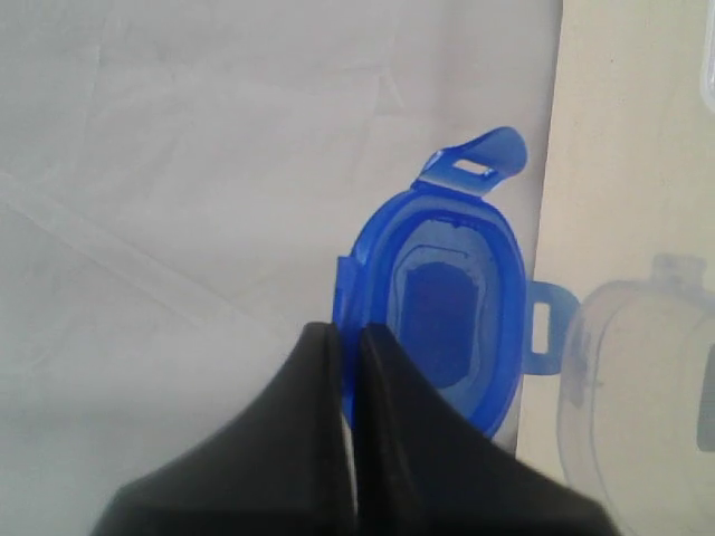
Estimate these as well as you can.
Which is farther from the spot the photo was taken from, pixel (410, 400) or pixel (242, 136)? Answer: pixel (242, 136)
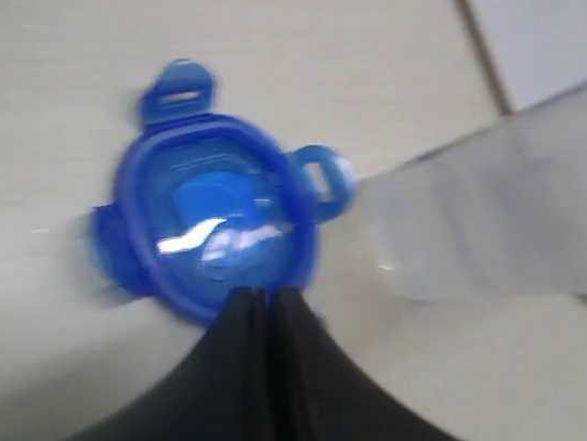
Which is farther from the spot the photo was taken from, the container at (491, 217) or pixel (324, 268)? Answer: pixel (324, 268)
